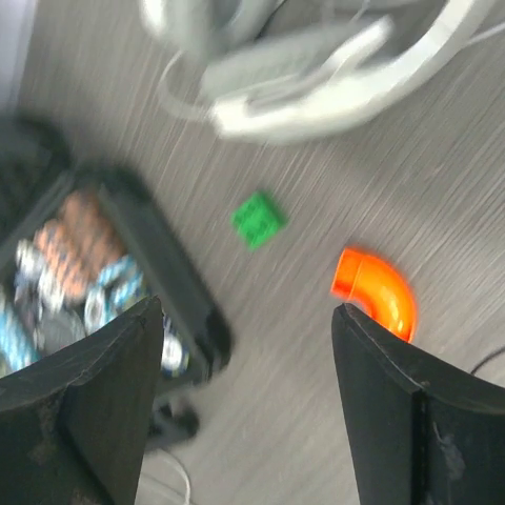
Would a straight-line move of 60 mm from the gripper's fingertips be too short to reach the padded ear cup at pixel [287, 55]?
yes
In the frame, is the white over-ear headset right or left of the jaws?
right
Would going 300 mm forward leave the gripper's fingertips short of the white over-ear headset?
no
